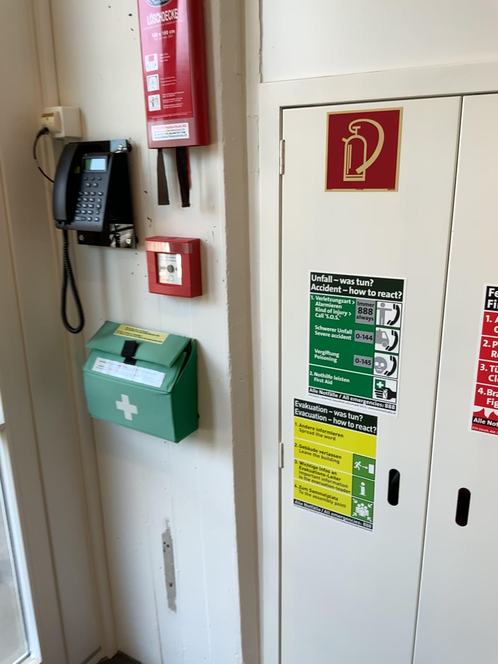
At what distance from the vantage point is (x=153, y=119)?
1.22m

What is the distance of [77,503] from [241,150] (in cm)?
115

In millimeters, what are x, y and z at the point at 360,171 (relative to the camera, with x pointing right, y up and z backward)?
(218, 297, -1072)

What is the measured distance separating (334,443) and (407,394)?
22cm

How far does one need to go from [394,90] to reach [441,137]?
0.12 metres

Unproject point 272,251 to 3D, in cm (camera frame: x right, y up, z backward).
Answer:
(5, 16, -121)

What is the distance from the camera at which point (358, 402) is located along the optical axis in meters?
1.20

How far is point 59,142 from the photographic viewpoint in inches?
56.0

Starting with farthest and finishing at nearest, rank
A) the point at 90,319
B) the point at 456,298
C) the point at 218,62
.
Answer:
the point at 90,319 → the point at 218,62 → the point at 456,298

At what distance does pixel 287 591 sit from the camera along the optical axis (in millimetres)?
1452

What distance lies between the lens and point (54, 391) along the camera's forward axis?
1.54m

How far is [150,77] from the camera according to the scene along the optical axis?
121cm

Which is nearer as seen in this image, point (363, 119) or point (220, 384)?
point (363, 119)

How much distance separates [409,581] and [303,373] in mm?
519

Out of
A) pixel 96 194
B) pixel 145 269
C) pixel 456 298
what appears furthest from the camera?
pixel 145 269

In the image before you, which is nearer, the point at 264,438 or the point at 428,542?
the point at 428,542

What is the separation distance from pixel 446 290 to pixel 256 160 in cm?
48

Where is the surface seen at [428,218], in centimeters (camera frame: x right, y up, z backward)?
(33, 20, -102)

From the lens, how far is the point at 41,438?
152 cm

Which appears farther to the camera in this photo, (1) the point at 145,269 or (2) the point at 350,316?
(1) the point at 145,269

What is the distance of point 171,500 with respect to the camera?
1554mm

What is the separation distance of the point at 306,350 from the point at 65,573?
3.44 ft

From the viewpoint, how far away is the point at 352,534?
1.29 m
